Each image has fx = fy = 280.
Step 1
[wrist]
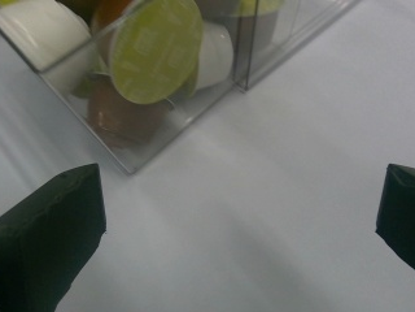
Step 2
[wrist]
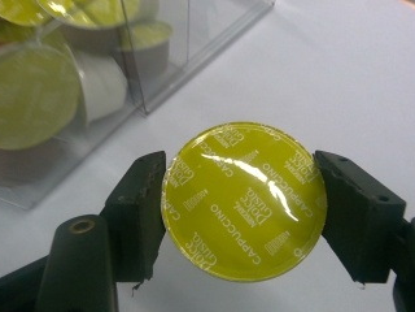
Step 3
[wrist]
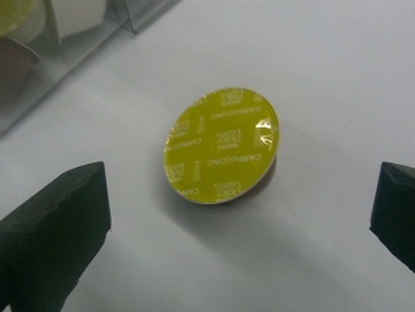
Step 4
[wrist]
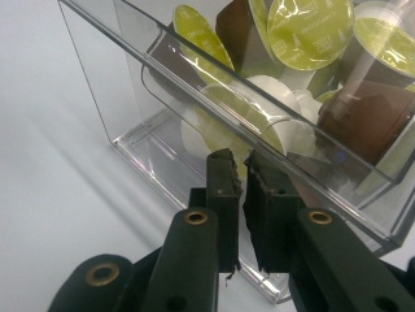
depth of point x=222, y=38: 17.7 cm
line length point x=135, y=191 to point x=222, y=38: 11.5 cm
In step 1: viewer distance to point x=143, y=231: 16.4 cm
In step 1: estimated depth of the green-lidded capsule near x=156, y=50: 12.4 cm
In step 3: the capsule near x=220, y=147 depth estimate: 11.6 cm
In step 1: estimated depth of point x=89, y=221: 8.0 cm
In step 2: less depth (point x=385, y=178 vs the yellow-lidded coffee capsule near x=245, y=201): the yellow-lidded coffee capsule near x=245, y=201
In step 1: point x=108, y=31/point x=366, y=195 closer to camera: point x=108, y=31
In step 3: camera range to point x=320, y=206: 14.3 cm
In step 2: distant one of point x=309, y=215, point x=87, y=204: point x=87, y=204
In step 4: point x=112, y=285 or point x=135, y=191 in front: point x=112, y=285
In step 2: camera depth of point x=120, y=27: 15.5 cm
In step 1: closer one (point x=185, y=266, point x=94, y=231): point x=94, y=231
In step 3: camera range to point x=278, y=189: 14.7 cm
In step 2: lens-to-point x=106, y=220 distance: 7.0 cm
